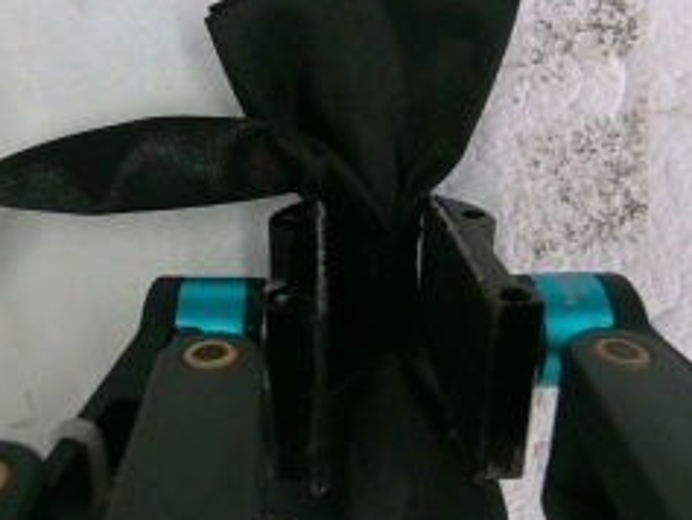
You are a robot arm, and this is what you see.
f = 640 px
[request] If you measured straight from the spot at pixel 421,124 to the spot at pixel 413,314 with a ruler, what would you get?
[reply] Approximately 28 millimeters.
[request] Now find how far the spot at pixel 340,261 is from the spot at pixel 4,372.
[reply] approx 73 millimeters
[request] the depth at the spot at pixel 454,311?
[reply] Around 84 millimeters.
[request] Which sits closer to the camera, the spot at pixel 89,381 or the spot at pixel 340,261, in this frame?
[reply] It looks like the spot at pixel 340,261 is nearer.
[request] What distance is the spot at pixel 4,372 from the camera at?
[reply] Close to 118 millimeters.
[request] Is it more than 200 millimeters from the camera to the spot at pixel 413,314?
[reply] no
[request] Estimate how far from the lens the spot at pixel 421,124 is.
[reply] The camera is 89 millimeters from the spot at pixel 421,124.
